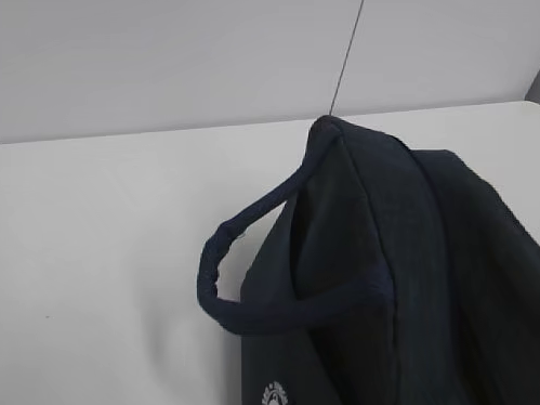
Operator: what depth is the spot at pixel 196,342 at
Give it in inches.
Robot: 14.5 in.
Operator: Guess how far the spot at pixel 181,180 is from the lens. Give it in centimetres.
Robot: 48.8 cm.
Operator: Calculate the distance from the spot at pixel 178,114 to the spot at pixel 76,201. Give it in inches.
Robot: 6.3 in.
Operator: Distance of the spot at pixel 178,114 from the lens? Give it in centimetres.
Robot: 56.3 cm.
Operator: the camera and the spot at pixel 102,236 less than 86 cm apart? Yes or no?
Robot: Yes.
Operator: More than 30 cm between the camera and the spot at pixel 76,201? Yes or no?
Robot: Yes.
